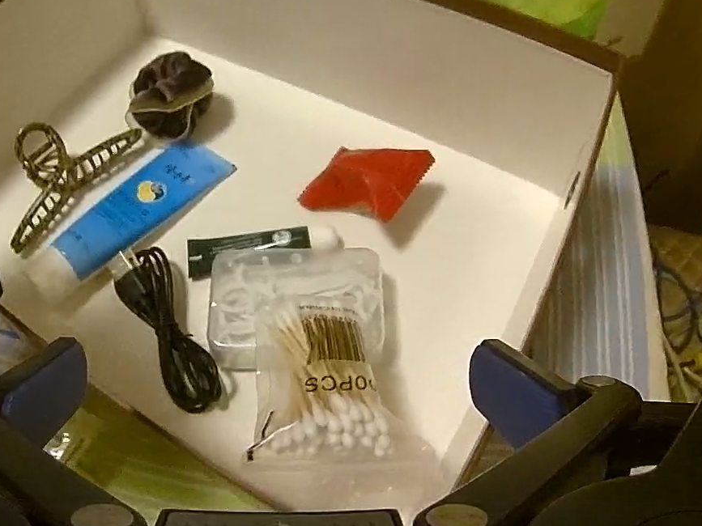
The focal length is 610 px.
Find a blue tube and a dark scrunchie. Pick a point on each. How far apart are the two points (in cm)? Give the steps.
Blue tube: pixel (127, 219), depth ≈ 33.5 cm
Dark scrunchie: pixel (172, 98), depth ≈ 35.7 cm
Gap across the image ≈ 7.5 cm
Depth gap = 35.7 − 33.5 = 2.2 cm
Straight-line distance = √(gap across the image² + depth gap²) = √(7.5² + 2.2²) = 7.8 cm
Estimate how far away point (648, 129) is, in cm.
67.3
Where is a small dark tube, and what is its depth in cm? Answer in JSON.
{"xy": [253, 243], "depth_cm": 32.6}
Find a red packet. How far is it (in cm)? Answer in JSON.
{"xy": [370, 179], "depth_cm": 31.6}
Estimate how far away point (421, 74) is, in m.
0.332
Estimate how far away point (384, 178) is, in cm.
31.6
